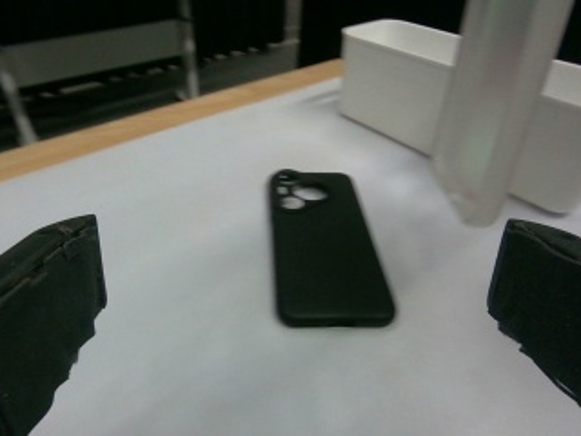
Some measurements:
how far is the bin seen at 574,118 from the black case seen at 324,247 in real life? roughly 211mm
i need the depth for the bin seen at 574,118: The depth is 310mm.
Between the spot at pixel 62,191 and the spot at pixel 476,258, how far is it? They're about 348mm apart.
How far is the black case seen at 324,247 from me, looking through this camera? 290mm or so.
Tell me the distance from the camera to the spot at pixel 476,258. Its depth is about 308mm.
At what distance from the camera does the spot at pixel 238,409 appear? 205mm.
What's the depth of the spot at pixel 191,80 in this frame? 1828mm from the camera.
